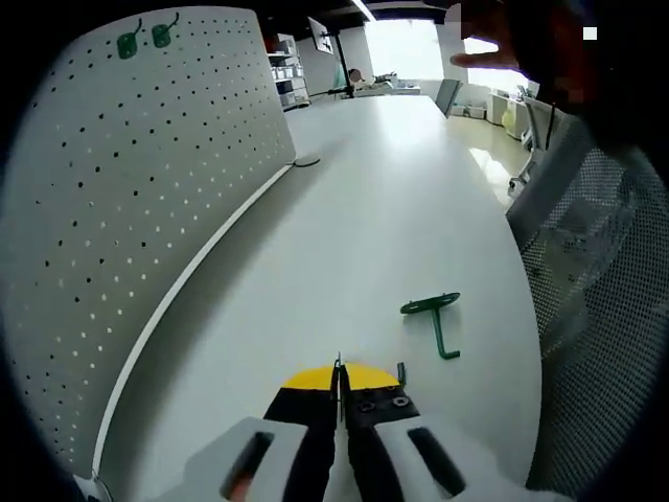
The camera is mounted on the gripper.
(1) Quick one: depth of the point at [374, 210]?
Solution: Roughly 0.252 meters from the viewpoint.
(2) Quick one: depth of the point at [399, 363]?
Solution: Roughly 0.129 meters from the viewpoint.
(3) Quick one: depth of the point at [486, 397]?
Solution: Roughly 0.097 meters from the viewpoint.
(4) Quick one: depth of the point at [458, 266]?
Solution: Roughly 0.174 meters from the viewpoint.
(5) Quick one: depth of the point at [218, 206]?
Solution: Roughly 0.273 meters from the viewpoint.
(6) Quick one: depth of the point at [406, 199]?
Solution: Roughly 0.258 meters from the viewpoint.
